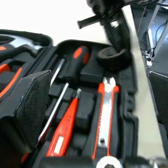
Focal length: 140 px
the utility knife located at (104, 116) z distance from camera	6.2 in
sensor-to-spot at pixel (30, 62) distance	9.0 in
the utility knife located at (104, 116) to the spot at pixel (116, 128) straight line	0.7 in
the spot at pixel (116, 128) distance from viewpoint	5.9 in
